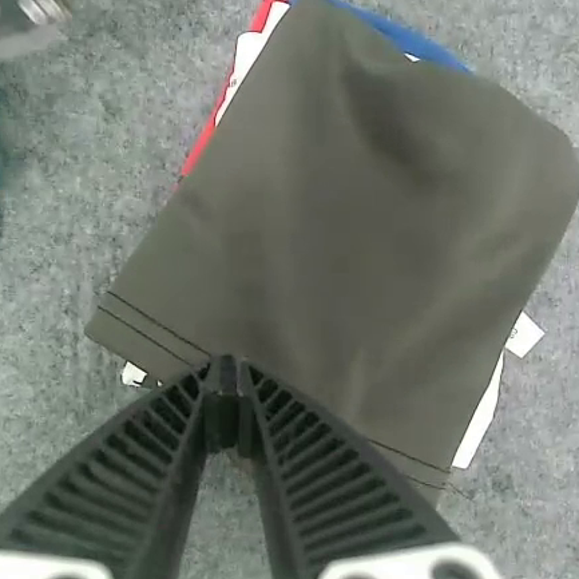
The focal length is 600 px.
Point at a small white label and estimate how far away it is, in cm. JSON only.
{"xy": [524, 336], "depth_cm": 24.2}
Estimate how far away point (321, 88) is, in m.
0.237
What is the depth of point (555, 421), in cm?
33.5
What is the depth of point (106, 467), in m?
0.096
